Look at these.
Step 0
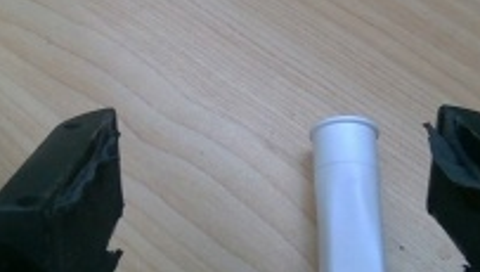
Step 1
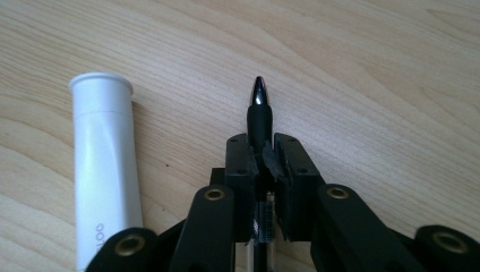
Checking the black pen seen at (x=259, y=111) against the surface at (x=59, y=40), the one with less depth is the black pen seen at (x=259, y=111).
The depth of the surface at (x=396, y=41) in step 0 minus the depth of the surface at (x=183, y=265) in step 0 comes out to six centimetres.
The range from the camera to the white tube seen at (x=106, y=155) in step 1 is ten centimetres.
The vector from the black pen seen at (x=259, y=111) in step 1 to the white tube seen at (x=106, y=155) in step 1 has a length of six centimetres.
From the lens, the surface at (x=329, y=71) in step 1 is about fourteen centimetres away.
